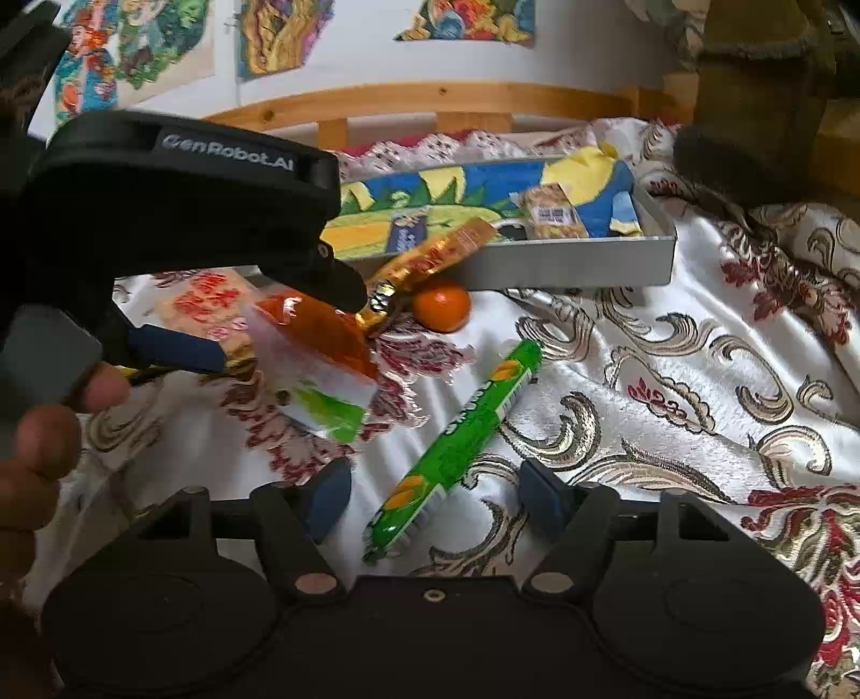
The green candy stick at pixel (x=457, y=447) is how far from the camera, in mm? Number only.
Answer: 159
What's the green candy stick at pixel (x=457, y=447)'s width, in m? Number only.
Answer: 0.017
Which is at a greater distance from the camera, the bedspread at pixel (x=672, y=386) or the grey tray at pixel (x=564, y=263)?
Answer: grey tray
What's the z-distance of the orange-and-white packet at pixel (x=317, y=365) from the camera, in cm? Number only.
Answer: 17.5
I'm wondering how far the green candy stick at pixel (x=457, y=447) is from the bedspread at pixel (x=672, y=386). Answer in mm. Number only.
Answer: 130
